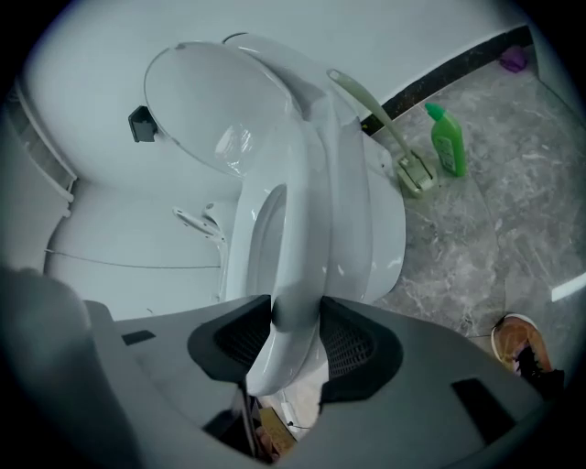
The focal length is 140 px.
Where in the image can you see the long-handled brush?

(408, 172)

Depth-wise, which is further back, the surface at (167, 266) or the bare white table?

No bare white table in view

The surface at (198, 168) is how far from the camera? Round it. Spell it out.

Eighty centimetres

